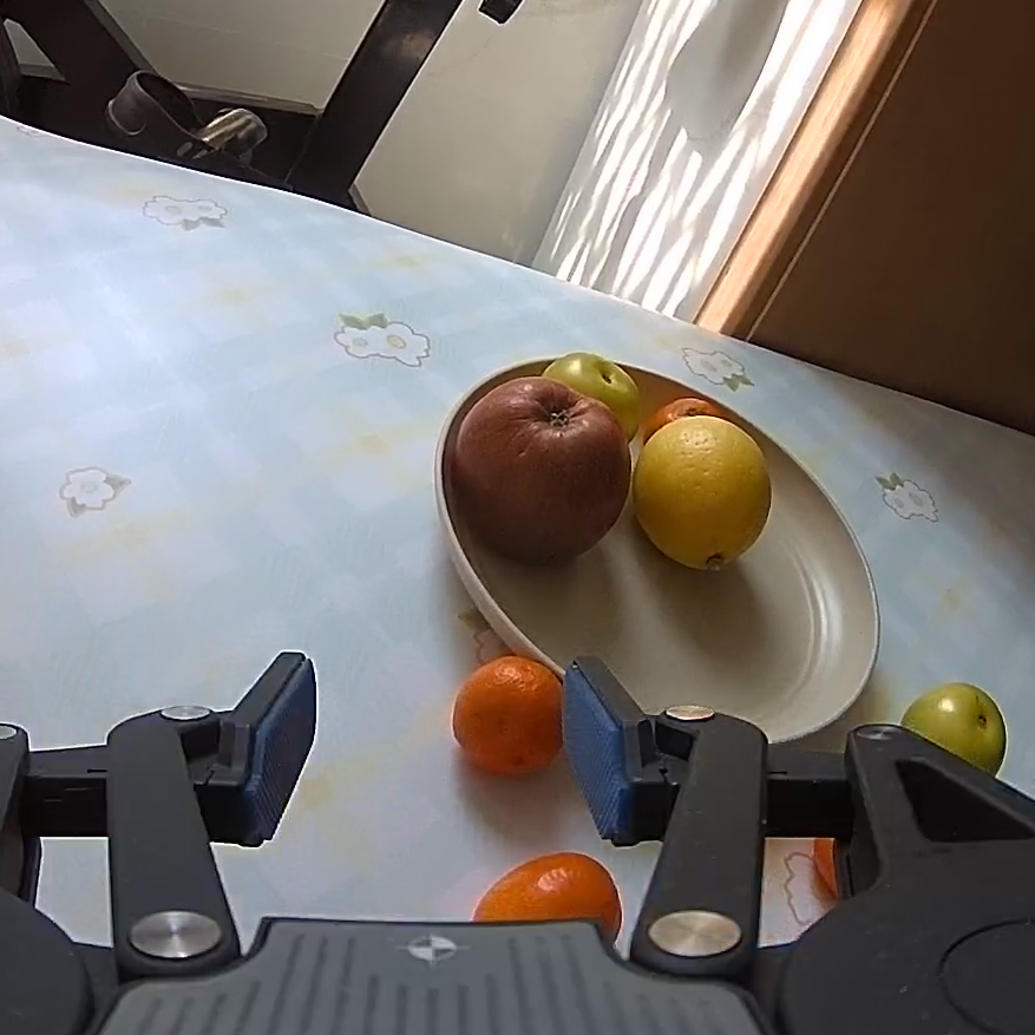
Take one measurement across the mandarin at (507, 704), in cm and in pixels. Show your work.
Physical span ≈ 3.8 cm
Endpoints: (507, 654), (507, 778)
Apparent span = 778 - 654 = 124 px
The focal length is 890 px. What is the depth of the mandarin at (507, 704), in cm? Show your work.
Depth = focal length × physical span / apparent span = 890 × 3.8 / 124 = 27.3 cm
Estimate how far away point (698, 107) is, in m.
0.739
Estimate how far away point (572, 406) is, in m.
0.315
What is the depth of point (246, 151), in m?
0.625
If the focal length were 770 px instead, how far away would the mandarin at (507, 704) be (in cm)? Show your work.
Depth = focal length × physical span / apparent span = 770 × 3.8 / 124 = 23.6 cm
